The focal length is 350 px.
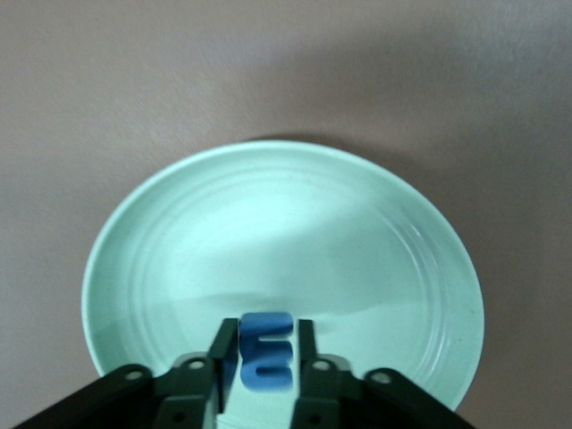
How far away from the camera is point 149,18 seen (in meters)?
0.157

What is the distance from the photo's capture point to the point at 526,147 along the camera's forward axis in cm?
16.3

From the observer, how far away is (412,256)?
170 mm

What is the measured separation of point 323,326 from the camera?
0.191 meters

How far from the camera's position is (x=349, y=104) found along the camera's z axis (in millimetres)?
163

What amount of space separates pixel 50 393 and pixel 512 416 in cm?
29.8

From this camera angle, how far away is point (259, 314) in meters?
0.151

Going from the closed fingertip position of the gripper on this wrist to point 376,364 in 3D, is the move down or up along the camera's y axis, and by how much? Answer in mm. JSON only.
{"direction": "down", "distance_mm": 20}

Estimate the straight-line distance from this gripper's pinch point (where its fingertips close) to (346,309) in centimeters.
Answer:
4.9

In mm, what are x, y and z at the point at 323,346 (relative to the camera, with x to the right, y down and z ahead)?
(19, 72, 195)

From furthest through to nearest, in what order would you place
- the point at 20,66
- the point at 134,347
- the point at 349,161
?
the point at 134,347 → the point at 20,66 → the point at 349,161

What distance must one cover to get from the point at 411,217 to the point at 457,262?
0.099ft

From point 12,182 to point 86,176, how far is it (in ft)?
0.139

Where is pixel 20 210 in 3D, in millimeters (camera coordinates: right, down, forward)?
(-149, -4, 191)

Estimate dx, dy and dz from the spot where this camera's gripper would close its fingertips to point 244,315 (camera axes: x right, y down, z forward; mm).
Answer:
(-9, -19, -11)

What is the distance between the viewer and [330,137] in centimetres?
16.8

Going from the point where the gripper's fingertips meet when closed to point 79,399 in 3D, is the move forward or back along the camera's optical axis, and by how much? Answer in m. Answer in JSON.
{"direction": "back", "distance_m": 0.063}

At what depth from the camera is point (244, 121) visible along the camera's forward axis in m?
0.168

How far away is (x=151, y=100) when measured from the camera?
16.8 centimetres

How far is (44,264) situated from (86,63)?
11.6cm

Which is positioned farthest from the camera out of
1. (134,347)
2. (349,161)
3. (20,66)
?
(134,347)

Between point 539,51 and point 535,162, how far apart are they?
0.162 feet

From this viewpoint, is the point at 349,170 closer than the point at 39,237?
Yes

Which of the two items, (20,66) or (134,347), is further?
(134,347)

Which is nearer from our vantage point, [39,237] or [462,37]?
[462,37]

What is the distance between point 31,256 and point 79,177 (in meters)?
0.061

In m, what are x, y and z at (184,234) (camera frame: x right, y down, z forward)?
(-0.054, 0.008, 0.178)
